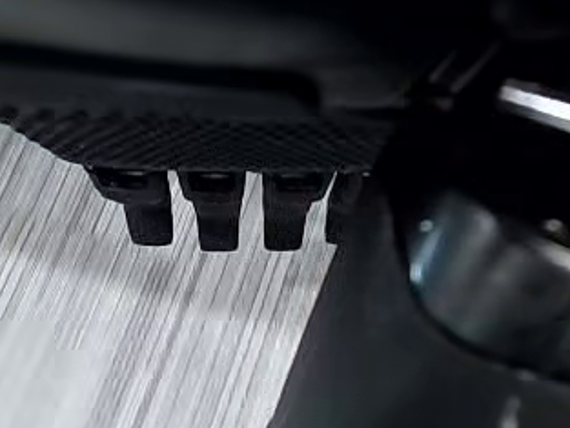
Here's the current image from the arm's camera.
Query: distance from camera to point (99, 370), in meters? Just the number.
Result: 0.611
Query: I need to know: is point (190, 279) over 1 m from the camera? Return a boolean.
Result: False
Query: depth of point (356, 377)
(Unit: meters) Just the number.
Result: 0.061
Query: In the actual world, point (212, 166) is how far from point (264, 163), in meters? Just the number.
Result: 0.009
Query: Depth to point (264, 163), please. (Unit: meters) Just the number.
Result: 0.090
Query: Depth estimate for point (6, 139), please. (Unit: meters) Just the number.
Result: 0.758
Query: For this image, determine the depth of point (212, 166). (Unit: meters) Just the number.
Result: 0.093
